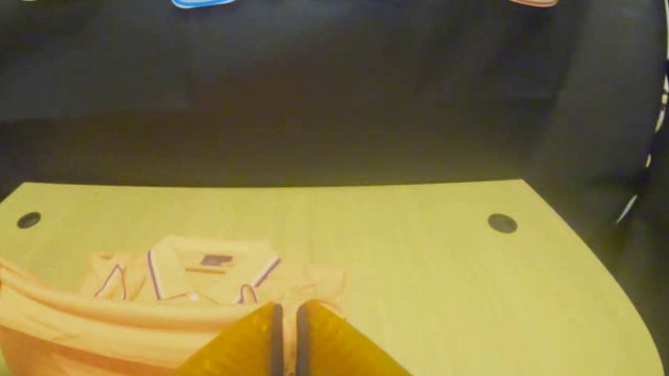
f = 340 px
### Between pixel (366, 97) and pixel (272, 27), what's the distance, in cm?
Straight line: 18.1 centimeters.

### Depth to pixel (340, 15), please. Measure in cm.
About 39.8 centimeters from the camera.

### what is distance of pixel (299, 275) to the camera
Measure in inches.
The camera is 15.2 inches from pixel (299, 275).

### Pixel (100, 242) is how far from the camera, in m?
The camera is 0.398 meters from pixel (100, 242).

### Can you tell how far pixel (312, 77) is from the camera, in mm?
About 452 millimeters.

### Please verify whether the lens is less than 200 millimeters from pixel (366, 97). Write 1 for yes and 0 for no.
0

